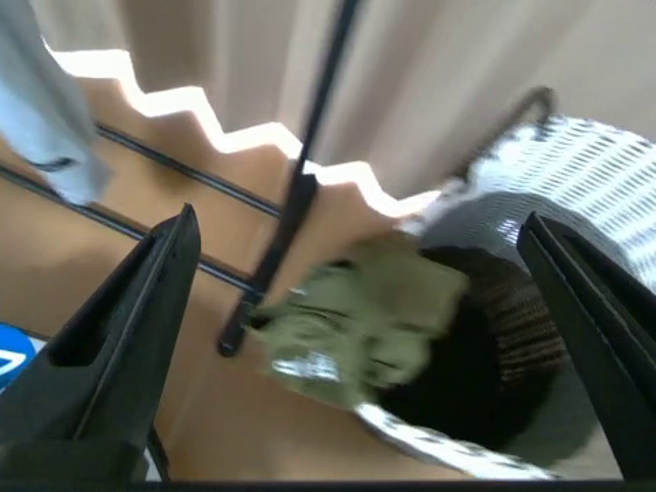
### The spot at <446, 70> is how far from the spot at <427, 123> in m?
0.12

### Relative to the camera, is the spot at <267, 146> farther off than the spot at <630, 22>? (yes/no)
Yes.

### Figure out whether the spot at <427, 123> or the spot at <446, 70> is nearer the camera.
spot at <446, 70>

